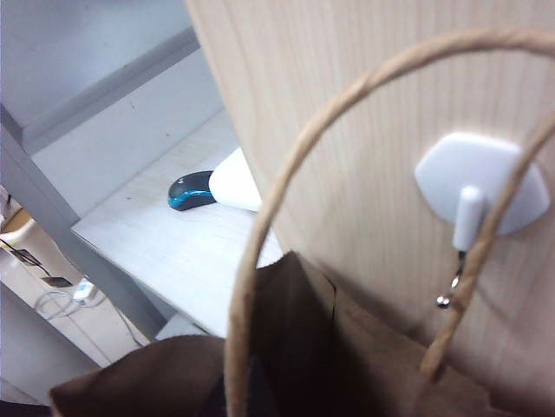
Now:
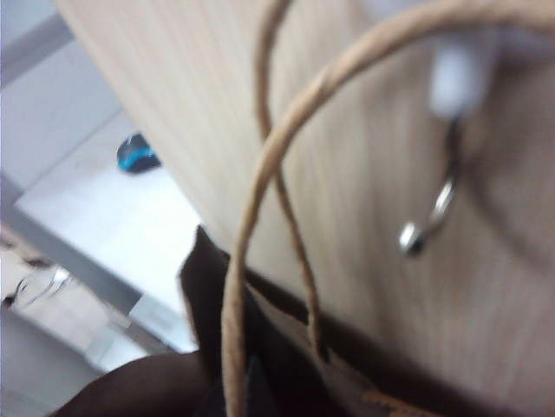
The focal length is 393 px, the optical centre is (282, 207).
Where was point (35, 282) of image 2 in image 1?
[56, 298]
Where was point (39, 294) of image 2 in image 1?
[59, 309]
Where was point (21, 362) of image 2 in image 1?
[54, 375]
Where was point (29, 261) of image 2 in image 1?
[51, 278]
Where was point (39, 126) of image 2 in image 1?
[100, 162]
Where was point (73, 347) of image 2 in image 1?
[98, 364]
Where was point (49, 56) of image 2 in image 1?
[115, 103]
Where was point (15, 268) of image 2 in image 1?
[37, 284]
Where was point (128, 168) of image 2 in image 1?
[179, 206]
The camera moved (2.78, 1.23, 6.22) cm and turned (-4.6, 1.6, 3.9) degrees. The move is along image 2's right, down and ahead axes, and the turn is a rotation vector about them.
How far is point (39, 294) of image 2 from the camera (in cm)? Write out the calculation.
Same point in image 1: (59, 309)
Lens distortion: small
Without the rotation = (59, 309) rotated by (4.6, -1.6, -3.9) degrees = (55, 292)
Disparity in x = 55 - 39 = 16 px
Pixels from centre = 55 - 282 = -227 px
Depth = (focal length * move right - pixels from centre * move ahead) / disparity = (393 * 2.78 - (-227) * 6.22) / 16 = (1092.54 - (-1411.94)) / 16 = 2504.48 / 16 = 156.5 cm
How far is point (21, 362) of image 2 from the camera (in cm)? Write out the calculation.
Same point in image 1: (54, 375)
Lens distortion: small
Without the rotation = (54, 375) rotated by (4.6, -1.6, -3.9) degrees = (58, 356)
Disparity in x = 58 - 21 = 37 px
Pixels from centre = 58 - 282 = -224 px
Depth = (focal length * move right - pixels from centre * move ahead) / disparity = (393 * 2.78 - (-224) * 6.22) / 37 = (1092.54 - (-1393.28)) / 37 = 2485.82 / 37 = 67.2 cm
